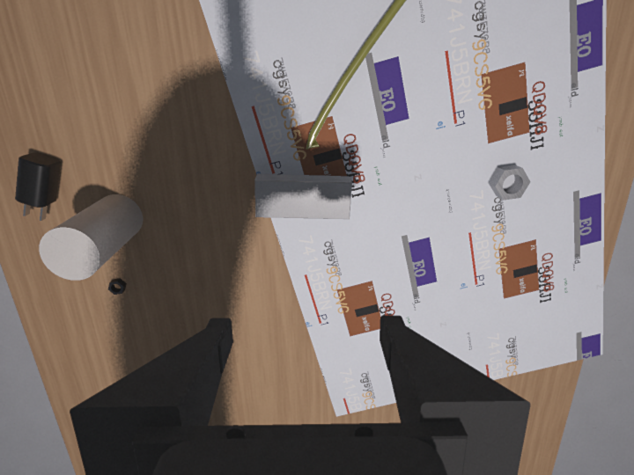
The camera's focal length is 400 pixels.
distance from camera to the nut located at (517, 186): 33.8 cm
the block located at (303, 196) depth value: 31.8 cm
Euclidean the surface at (522, 238)–the cylinder located at (91, 237): 35.3 cm
nearer the camera, the surface at (593, 442) or the cylinder located at (91, 237): the cylinder located at (91, 237)
distance the surface at (145, 208) to the block located at (303, 196): 13.9 cm
the surface at (25, 167) distance to camera: 30.1 cm
the surface at (417, 208) depth: 34.9 cm
the plug located at (37, 181) z distance from camera: 30.5 cm
